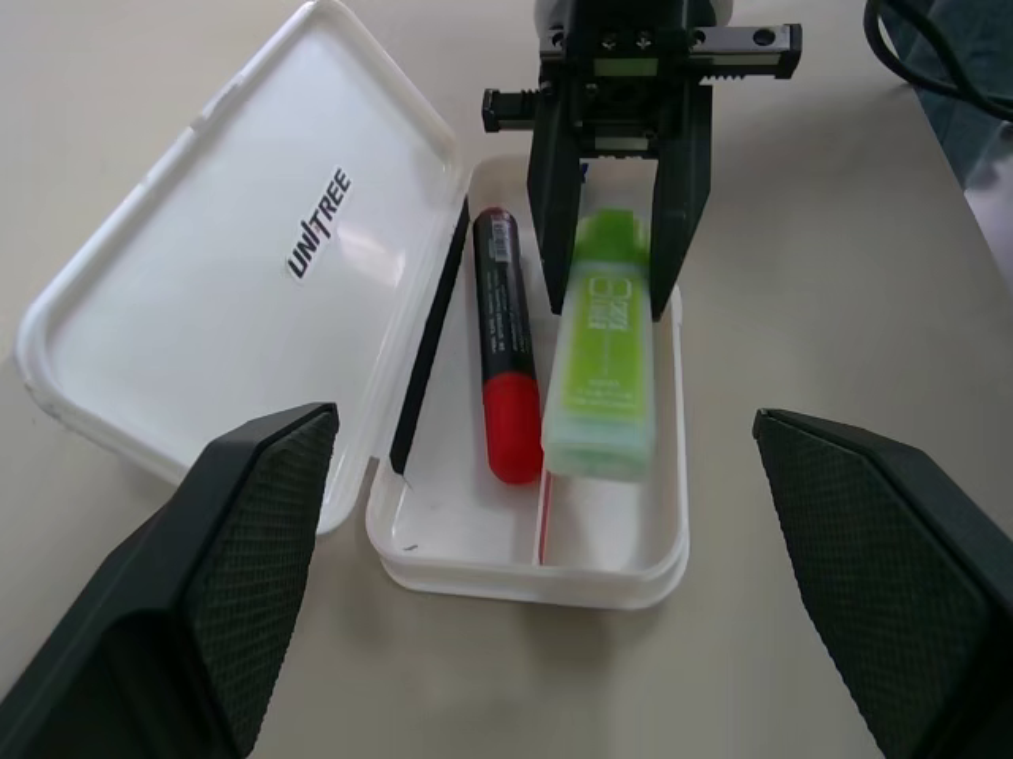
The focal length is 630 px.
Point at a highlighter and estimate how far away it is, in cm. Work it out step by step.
Position in the image: (603, 347)
Edges: (557, 339), (653, 348)
Apparent span = sqrt((653 - 557)^2 + (348 - 339)^2) = 96 px
Actual span: about 2.6 cm
Depth = focal length * actual span / apparent span = 630 * 2.6 / 96 = 17.1 cm
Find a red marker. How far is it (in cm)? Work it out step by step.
Position in the image: (505, 340)
Edges: (481, 347), (531, 345)
Apparent span = sqrt((531 - 481)^2 + (347 - 345)^2) = 50 px
Actual span: about 1.8 cm
Depth = focal length * actual span / apparent span = 630 * 1.8 / 50 = 22.7 cm
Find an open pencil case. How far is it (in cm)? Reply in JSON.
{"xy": [640, 573], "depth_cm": 17.0}
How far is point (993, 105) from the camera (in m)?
0.29
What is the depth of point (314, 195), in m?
0.20
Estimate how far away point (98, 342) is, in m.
0.14
